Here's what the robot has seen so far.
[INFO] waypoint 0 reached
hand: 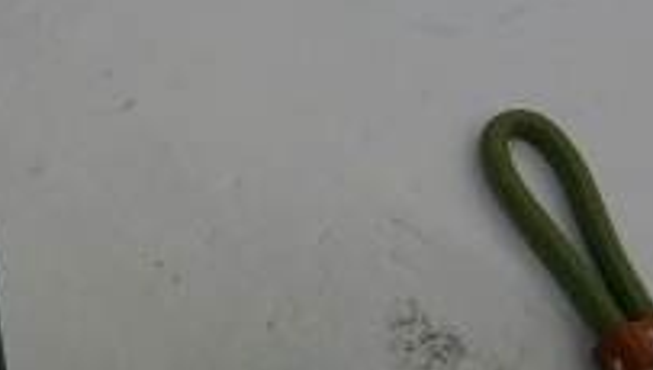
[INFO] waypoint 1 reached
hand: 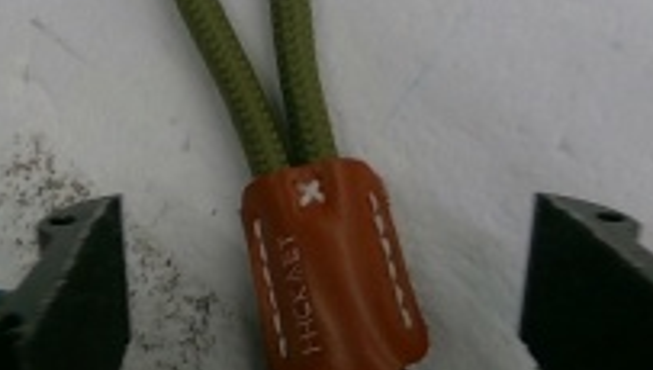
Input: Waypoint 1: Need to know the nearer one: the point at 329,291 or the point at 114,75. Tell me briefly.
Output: The nearer one is the point at 329,291.
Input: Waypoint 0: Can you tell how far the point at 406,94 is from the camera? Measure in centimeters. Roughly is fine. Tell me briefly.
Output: The point at 406,94 sits about 21 cm away.
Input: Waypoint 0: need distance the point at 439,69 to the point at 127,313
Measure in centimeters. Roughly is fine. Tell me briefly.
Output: ~12 cm
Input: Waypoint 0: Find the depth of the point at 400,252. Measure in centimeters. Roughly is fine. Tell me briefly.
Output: The point at 400,252 sits about 18 cm away.
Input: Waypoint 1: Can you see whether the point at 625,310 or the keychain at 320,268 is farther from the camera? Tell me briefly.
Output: It's the keychain at 320,268.
